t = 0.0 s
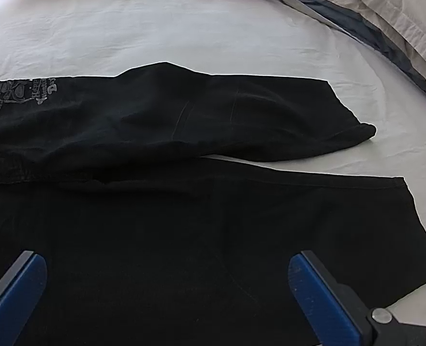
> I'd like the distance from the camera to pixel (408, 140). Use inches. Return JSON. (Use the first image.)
{"estimate_in": 20.2}
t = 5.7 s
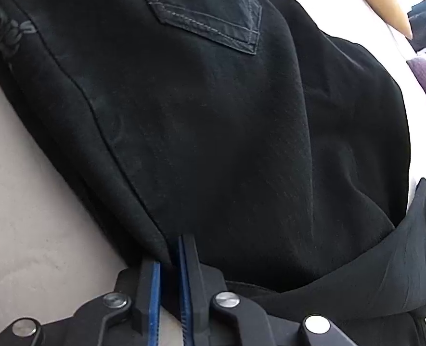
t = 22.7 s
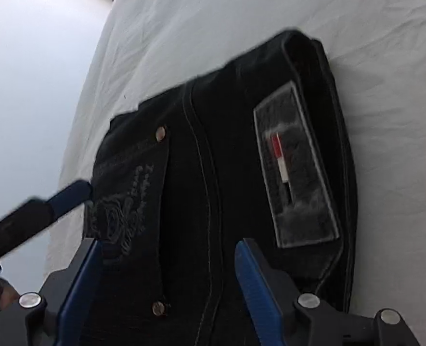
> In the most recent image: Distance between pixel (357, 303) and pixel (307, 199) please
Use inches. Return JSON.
{"estimate_in": 2.4}
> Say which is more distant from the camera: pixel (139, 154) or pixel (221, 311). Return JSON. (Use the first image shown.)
{"estimate": "pixel (139, 154)"}
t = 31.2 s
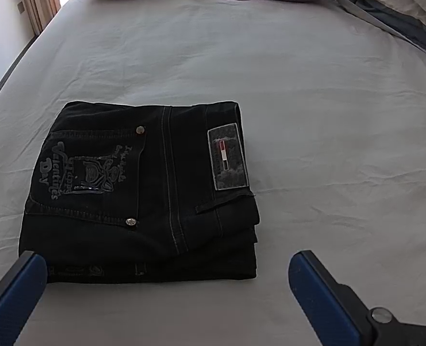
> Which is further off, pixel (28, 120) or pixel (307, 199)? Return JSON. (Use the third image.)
{"estimate": "pixel (28, 120)"}
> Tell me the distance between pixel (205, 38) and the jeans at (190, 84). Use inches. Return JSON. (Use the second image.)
{"estimate_in": 1.1}
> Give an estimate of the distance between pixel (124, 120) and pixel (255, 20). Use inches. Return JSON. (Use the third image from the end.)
{"estimate_in": 4.1}
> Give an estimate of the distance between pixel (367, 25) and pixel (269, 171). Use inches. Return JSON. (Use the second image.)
{"estimate_in": 23.5}
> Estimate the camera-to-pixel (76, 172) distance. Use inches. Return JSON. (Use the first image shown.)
{"estimate_in": 10.9}
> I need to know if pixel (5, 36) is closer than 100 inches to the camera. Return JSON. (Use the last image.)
{"estimate": true}
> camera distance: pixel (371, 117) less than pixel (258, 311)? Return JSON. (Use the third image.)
{"estimate": false}
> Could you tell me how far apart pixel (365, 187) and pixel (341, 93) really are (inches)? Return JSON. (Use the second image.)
{"estimate_in": 2.6}
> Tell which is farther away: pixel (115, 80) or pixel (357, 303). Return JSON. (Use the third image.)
{"estimate": "pixel (115, 80)"}
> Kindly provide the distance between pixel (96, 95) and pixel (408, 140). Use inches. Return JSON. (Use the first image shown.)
{"estimate_in": 23.0}
